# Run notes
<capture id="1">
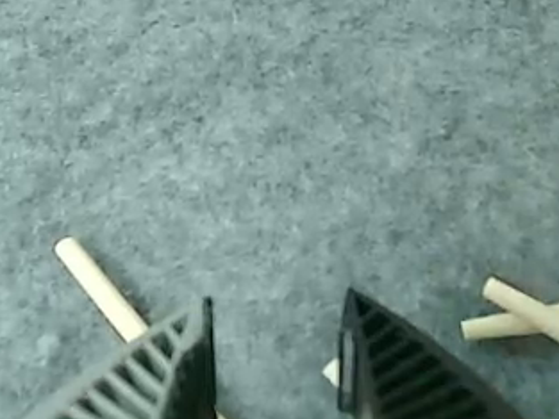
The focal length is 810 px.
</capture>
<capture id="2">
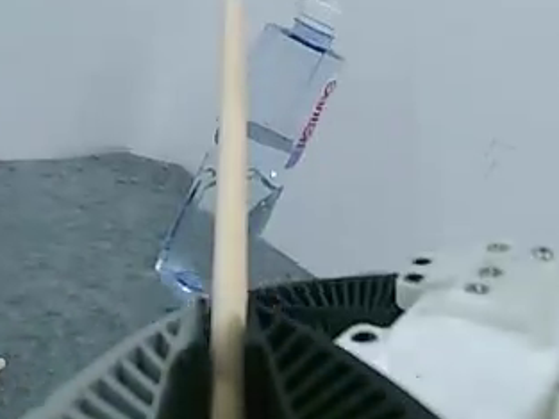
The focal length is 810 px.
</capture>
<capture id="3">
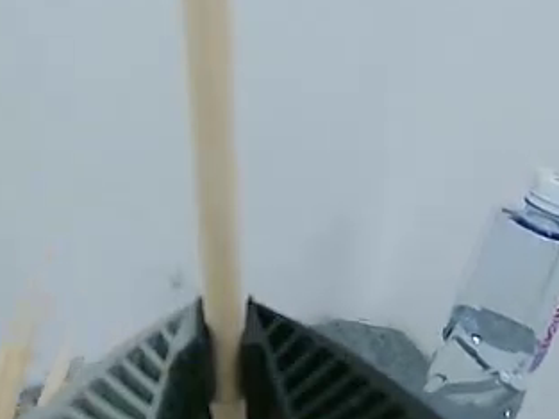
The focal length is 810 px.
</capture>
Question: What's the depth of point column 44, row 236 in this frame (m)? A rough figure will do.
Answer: 0.55

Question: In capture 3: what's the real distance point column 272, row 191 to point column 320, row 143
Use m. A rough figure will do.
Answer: 0.06

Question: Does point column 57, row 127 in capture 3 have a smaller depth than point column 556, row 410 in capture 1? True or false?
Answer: False.

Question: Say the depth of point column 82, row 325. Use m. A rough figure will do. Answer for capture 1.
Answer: 0.17

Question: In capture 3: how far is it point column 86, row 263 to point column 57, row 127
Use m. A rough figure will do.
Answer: 0.11

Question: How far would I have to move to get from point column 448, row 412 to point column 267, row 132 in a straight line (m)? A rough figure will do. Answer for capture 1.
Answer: 0.09

